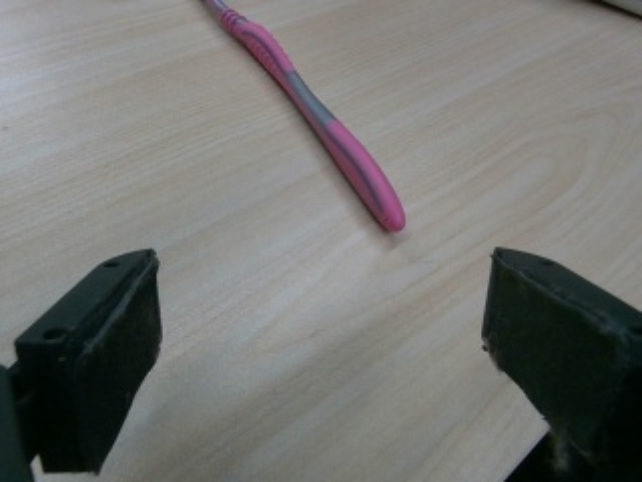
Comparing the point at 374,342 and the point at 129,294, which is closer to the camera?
the point at 129,294

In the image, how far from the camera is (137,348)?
80mm

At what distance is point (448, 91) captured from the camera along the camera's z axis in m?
0.20

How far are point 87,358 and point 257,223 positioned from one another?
3.47 inches

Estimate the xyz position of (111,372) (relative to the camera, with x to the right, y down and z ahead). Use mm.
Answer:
(-35, 22, 70)

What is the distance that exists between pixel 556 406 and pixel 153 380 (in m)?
0.09

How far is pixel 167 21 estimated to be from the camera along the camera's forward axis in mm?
195

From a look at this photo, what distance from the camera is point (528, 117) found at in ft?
0.67

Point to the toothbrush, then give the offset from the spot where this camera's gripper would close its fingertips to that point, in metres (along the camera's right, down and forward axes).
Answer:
(336,141), offset (0.004, -0.044, 0.048)

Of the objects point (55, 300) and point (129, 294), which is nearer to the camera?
point (129, 294)

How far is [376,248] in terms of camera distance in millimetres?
150

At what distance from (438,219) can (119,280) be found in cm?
11.6

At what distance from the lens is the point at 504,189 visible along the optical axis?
0.17 m

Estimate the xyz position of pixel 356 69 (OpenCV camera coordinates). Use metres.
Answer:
(0.016, -0.078, 0.200)

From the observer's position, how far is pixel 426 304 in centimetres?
14.2

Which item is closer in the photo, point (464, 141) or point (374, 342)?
point (374, 342)

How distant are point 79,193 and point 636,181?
8.66 inches

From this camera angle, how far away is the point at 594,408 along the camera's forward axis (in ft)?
0.23
